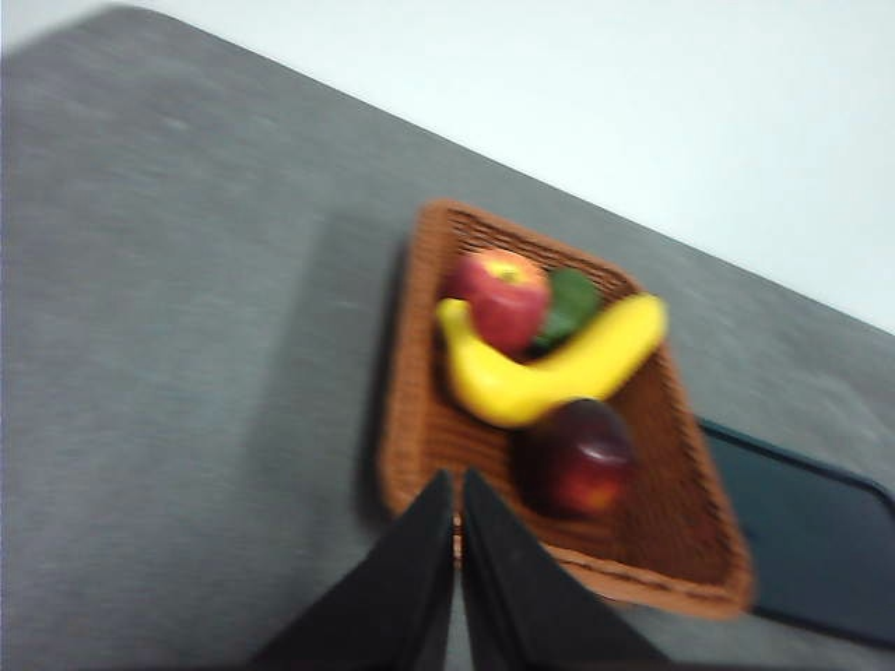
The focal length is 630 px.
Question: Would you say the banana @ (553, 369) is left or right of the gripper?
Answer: right

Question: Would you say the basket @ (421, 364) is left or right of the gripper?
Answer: left

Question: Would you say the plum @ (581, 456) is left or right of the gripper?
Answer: right

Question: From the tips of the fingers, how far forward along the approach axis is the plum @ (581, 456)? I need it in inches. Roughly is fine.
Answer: 7 in

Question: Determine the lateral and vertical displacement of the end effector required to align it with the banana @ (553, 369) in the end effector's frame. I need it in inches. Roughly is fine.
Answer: 2 in right, then 3 in down

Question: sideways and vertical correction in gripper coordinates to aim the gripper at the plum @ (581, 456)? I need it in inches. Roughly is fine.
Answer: 2 in right, then 4 in down

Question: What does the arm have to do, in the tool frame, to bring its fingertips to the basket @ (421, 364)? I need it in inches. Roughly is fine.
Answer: 1 in left, then 2 in down, then 8 in forward

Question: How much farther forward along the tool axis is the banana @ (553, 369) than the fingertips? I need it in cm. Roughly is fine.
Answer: 25 cm

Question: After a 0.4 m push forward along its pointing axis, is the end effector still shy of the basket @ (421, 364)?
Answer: no

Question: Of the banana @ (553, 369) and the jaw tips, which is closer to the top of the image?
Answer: the banana @ (553, 369)

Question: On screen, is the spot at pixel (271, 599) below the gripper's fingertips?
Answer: yes

